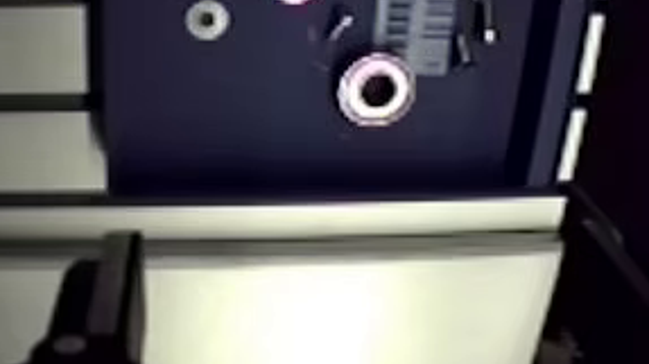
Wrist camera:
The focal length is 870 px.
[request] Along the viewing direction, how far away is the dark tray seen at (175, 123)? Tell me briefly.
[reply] 0.377 m from the camera.
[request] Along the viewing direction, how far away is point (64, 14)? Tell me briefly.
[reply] 0.352 m from the camera.
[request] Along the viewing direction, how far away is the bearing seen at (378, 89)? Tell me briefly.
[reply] 0.388 m from the camera.
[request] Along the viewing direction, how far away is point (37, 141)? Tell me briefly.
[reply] 0.377 m from the camera.
